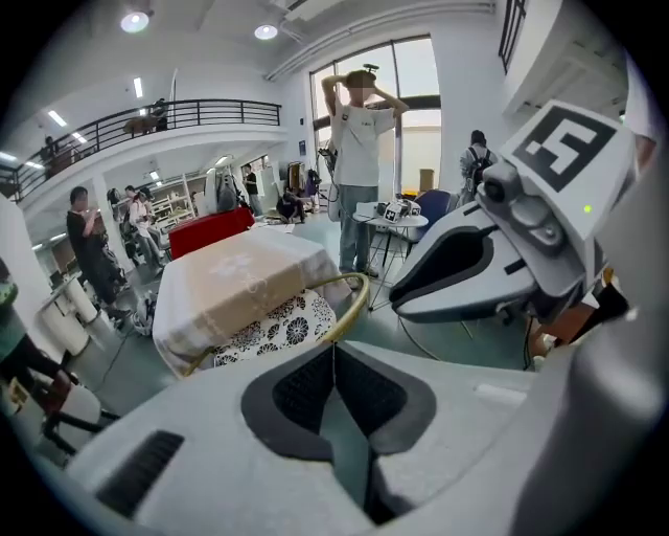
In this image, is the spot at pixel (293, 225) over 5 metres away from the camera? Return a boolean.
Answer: False
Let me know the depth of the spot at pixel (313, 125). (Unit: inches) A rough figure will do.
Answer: Around 144 inches.
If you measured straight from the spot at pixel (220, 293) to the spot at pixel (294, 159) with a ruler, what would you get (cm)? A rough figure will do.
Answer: Just about 536 centimetres.
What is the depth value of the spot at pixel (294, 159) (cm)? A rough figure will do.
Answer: 440 centimetres, roughly.
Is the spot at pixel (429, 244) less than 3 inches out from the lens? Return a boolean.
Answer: False
